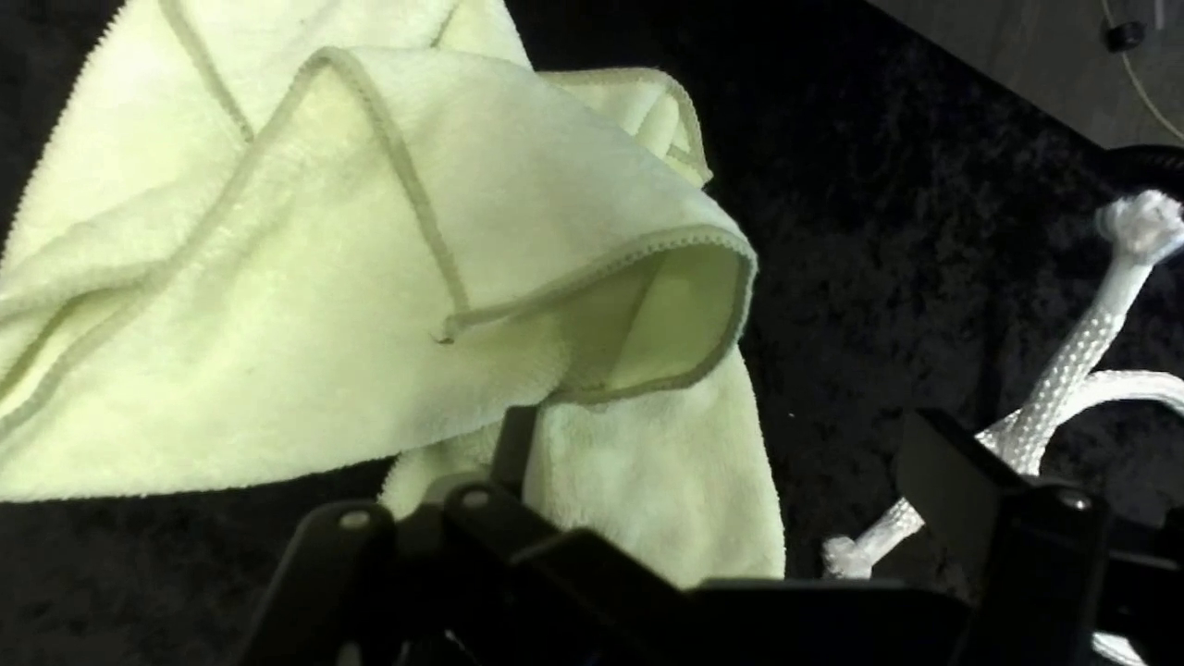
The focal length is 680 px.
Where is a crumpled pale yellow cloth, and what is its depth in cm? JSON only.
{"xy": [305, 370], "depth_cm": 19.3}
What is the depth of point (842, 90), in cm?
29.3
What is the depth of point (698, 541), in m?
0.224
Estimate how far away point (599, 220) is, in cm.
17.6
